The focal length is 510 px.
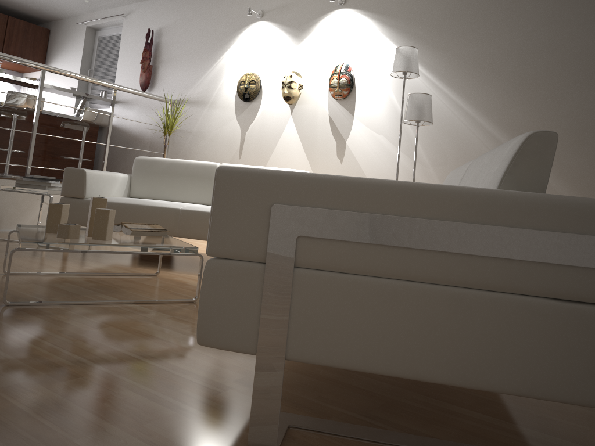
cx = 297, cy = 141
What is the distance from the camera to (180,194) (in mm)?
3995

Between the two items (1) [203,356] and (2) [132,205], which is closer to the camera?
(1) [203,356]

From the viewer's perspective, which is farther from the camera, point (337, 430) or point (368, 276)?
point (337, 430)

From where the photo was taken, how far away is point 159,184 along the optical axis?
405 cm

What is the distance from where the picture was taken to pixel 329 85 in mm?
4608

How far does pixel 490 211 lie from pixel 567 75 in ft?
9.80

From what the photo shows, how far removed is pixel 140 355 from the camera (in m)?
1.55

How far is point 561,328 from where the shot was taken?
97 cm

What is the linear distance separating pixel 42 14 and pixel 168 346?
23.1 ft

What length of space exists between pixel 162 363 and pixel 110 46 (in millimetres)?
6219

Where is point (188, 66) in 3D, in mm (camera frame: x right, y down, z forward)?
(-1241, -856, 5795)

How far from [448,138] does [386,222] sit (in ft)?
10.1

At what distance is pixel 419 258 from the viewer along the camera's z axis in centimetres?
103

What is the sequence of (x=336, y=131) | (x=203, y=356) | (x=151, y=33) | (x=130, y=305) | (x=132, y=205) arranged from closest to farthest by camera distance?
1. (x=203, y=356)
2. (x=130, y=305)
3. (x=132, y=205)
4. (x=336, y=131)
5. (x=151, y=33)

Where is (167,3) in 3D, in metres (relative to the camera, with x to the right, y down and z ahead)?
(-1.58, -1.68, 6.18)

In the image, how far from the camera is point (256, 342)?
3.50 ft

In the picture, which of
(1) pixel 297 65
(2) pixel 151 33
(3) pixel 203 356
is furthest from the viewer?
(2) pixel 151 33

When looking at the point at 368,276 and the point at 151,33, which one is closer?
the point at 368,276

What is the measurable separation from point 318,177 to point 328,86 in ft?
11.9

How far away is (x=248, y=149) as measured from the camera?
510 centimetres

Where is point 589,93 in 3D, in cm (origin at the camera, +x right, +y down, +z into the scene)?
(198, -32, 345)

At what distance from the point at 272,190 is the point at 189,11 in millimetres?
5230

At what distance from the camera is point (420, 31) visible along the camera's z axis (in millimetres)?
4224
